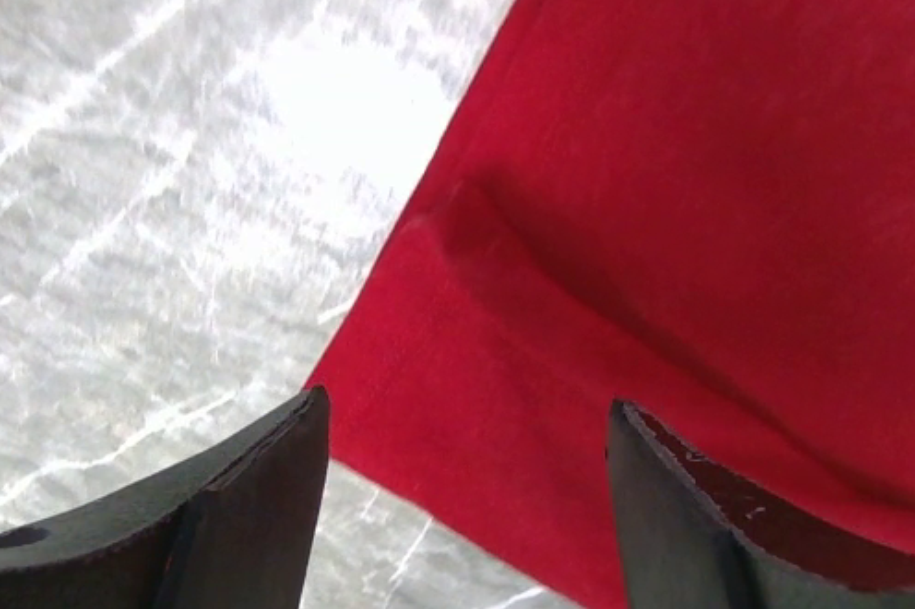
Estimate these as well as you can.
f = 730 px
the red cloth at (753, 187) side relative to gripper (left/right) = right
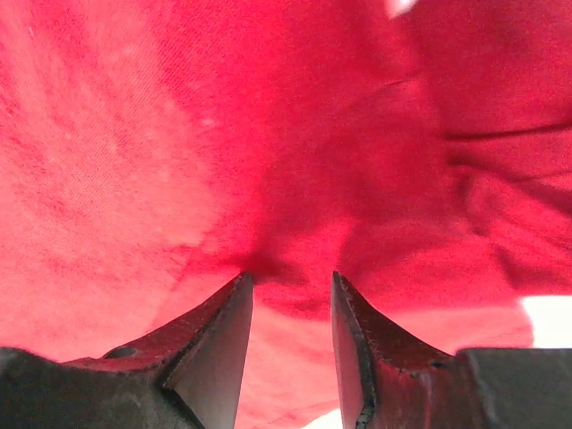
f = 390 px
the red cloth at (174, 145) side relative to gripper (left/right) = left
